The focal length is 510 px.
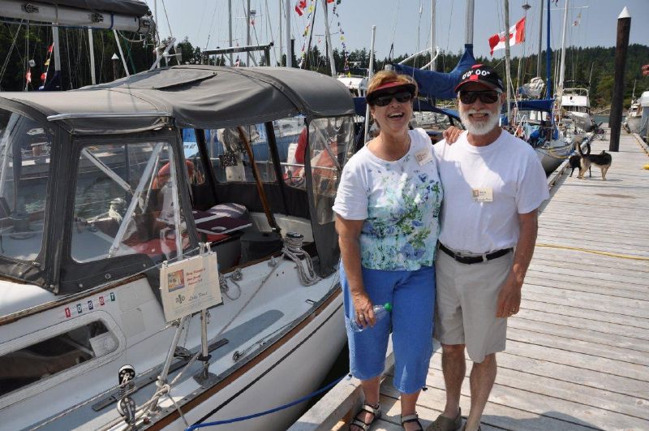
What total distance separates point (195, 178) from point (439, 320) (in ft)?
12.4

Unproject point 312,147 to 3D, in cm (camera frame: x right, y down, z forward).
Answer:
(-10, -57, 425)

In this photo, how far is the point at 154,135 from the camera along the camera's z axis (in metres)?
2.98

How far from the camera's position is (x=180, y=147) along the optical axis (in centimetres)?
315

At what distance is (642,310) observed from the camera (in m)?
4.47

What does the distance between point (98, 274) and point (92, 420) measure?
724 millimetres

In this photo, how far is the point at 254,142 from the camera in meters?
5.05

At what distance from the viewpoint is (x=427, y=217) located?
2.30 m

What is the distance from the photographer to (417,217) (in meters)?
2.28

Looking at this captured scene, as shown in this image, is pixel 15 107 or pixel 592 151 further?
pixel 592 151

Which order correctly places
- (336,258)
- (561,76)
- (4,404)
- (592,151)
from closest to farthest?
(4,404), (336,258), (592,151), (561,76)

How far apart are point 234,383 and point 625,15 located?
16.7 meters

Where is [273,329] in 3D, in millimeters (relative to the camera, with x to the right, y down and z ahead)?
(-355, 796, 3576)

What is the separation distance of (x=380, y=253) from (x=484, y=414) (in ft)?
4.64

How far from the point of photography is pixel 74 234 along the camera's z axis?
2.69m

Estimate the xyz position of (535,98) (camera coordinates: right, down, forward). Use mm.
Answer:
(9630, -5323, 23250)

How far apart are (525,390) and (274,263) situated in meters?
1.96

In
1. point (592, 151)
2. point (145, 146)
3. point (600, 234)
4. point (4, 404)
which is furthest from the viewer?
point (592, 151)

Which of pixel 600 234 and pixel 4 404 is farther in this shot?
pixel 600 234

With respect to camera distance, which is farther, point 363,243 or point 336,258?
point 336,258

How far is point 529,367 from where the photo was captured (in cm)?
354

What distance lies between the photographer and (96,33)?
92.2 feet

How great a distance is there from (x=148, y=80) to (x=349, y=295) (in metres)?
2.62
